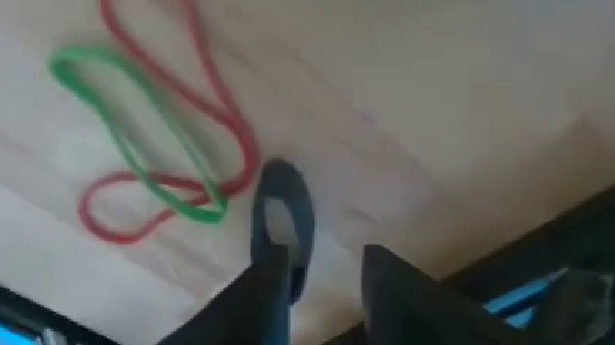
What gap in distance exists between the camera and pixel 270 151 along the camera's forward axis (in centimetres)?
16.2

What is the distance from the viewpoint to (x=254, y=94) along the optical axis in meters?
0.149

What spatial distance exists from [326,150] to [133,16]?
0.242ft

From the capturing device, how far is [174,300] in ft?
0.716

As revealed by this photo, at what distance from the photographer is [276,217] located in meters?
0.164

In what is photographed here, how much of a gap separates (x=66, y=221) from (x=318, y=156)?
4.34 inches

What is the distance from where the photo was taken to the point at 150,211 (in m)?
0.182

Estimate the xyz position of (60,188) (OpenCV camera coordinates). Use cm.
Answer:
(-9.7, 0.6, 17.7)

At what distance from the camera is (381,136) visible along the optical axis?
0.514ft

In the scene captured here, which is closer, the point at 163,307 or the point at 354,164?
the point at 354,164

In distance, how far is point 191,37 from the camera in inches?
5.41

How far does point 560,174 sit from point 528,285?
43mm

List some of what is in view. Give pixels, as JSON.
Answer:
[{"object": "green band", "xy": [136, 133]}, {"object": "red band", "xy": [186, 91]}]

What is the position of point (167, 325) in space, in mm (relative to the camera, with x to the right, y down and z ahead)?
(-71, 78, 231)

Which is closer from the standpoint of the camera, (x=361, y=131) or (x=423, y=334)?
(x=423, y=334)

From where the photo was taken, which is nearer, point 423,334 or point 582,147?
point 423,334

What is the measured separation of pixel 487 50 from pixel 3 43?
147 millimetres

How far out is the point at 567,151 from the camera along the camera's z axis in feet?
0.518
